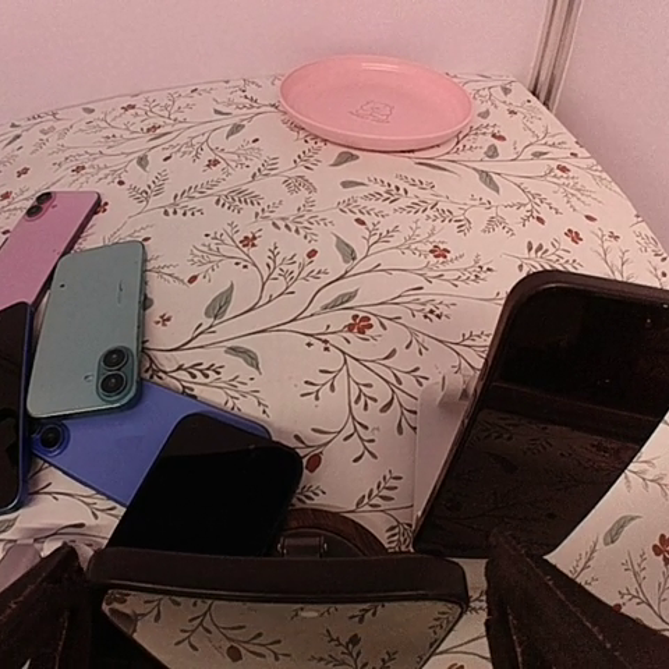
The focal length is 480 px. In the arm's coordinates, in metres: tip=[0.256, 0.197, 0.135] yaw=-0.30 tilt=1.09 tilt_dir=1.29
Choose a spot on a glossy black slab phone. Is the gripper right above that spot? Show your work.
Glossy black slab phone: at (215, 495)
Where the gripper would land: (286, 574)
Gap right in the picture ≈ -0.039 m
Gap up in the picture ≈ 0.054 m
Picture right, in the arm's axes = (cos(yaw), sin(yaw)) = (cos(-0.30), sin(-0.30)) = (0.955, -0.296)
Picture up, in the arm's axes = (-sin(yaw), cos(yaw)) = (0.296, 0.955)
Move = gap right · picture right + gap up · picture up = -0.039 · (0.955, -0.296) + 0.054 · (0.296, 0.955) = (-0.021, 0.063) m
Target = tip + move = (0.256, 0.197) + (-0.021, 0.063) = (0.235, 0.260) m
Length of the move = √((-0.021)² + 0.063²) = 0.066 m
Lined up (within 0.02 m)? 0.066 ≥ 0.02, so no
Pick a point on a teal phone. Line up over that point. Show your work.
Teal phone: at (85, 370)
Where the gripper would land: (286, 574)
Gap right in the picture ≈ -0.120 m
Gap up in the picture ≈ 0.126 m
Picture right, in the arm's axes = (cos(yaw), sin(yaw)) = (cos(-0.30), sin(-0.30)) = (0.955, -0.296)
Picture up, in the arm's axes = (-sin(yaw), cos(yaw)) = (0.296, 0.955)
Move = gap right · picture right + gap up · picture up = -0.120 · (0.955, -0.296) + 0.126 · (0.296, 0.955) = (-0.077, 0.156) m
Target = tip + move = (0.256, 0.197) + (-0.077, 0.156) = (0.179, 0.353) m
Length of the move = √((-0.077)² + 0.156²) = 0.174 m
Lined up already (within 0.02 m)? 0.174 ≥ 0.02, so no
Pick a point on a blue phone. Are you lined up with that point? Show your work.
Blue phone: at (106, 452)
Where the gripper would land: (286, 574)
Gap right in the picture ≈ -0.102 m
Gap up in the picture ≈ 0.080 m
Picture right, in the arm's axes = (cos(yaw), sin(yaw)) = (cos(-0.30), sin(-0.30)) = (0.955, -0.296)
Picture up, in the arm's axes = (-sin(yaw), cos(yaw)) = (0.296, 0.955)
Move = gap right · picture right + gap up · picture up = -0.102 · (0.955, -0.296) + 0.080 · (0.296, 0.955) = (-0.074, 0.107) m
Target = tip + move = (0.256, 0.197) + (-0.074, 0.107) = (0.182, 0.304) m
Length of the move = √((-0.074)² + 0.107²) = 0.130 m
Lined up (within 0.02 m)? 0.130 ≥ 0.02, so no
